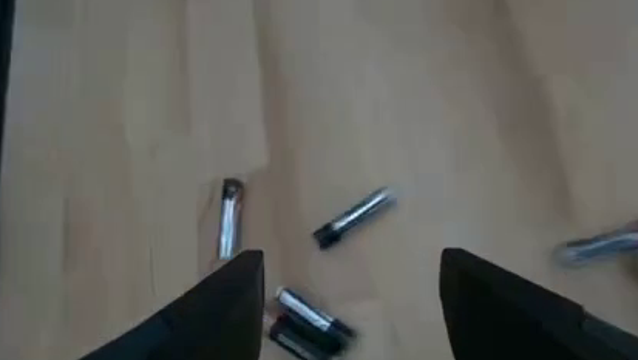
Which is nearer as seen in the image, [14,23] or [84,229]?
[84,229]

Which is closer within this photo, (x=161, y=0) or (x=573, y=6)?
(x=573, y=6)

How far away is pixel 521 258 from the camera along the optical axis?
222mm

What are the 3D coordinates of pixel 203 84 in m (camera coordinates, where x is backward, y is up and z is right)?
(-0.300, 0.057, -0.070)

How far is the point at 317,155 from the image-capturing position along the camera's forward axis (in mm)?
264

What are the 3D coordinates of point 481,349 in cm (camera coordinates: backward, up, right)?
(-8.6, -2.9, 2.8)

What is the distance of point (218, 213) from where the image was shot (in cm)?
27.1

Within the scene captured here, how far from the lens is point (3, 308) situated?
294mm

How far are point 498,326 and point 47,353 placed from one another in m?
0.28

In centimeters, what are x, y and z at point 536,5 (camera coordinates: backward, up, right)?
(-25.5, 8.7, 10.9)

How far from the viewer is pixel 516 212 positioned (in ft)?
0.75

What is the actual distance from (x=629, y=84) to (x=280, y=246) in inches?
7.05

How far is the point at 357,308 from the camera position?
0.24 metres

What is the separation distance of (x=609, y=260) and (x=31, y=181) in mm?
326

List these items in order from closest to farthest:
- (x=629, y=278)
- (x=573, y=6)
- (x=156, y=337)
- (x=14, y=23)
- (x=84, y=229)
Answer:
(x=156, y=337) → (x=629, y=278) → (x=573, y=6) → (x=84, y=229) → (x=14, y=23)

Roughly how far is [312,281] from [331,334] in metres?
0.03

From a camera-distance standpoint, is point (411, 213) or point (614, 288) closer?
point (614, 288)

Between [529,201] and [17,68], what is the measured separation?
34.8 centimetres

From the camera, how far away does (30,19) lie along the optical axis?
1.197 feet

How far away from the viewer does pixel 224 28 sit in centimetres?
30.7

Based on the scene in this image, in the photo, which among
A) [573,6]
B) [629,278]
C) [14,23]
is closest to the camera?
[629,278]

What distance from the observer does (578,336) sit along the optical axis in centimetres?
6.8

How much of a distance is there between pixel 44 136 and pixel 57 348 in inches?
5.45
